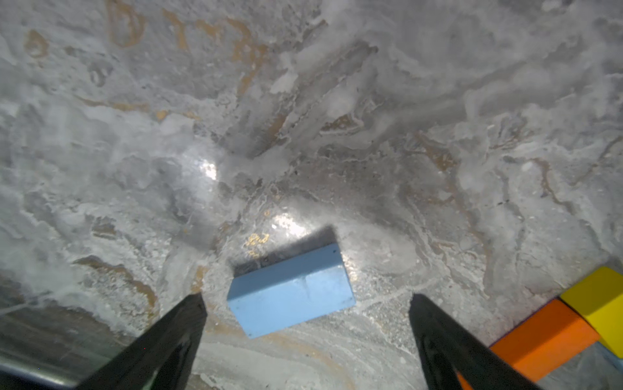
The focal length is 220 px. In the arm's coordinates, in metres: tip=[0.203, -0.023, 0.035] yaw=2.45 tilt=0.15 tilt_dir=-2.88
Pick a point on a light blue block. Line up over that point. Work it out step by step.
Light blue block: at (297, 290)
Where the gripper would land: (304, 285)
Offset right in the picture ~ -0.004 m
Offset up in the picture ~ -0.003 m
Picture right, in the arm's axes = (cos(yaw), sin(yaw)) = (cos(2.45), sin(2.45)) = (-0.770, 0.638)
Picture up, in the arm's axes = (-sin(yaw), cos(yaw)) = (-0.638, -0.770)
Move = offset right * picture right + offset up * picture up = -0.004 * (-0.770, 0.638) + (-0.003) * (-0.638, -0.770) = (0.005, 0.000) m
Target = tip + move = (0.203, -0.023) + (0.005, 0.000) = (0.208, -0.023) m
Distance to move = sqrt(0.005**2 + 0.000**2) = 0.005 m
Lined up before moving (within 0.02 m)? 0.005 < 0.02, so yes
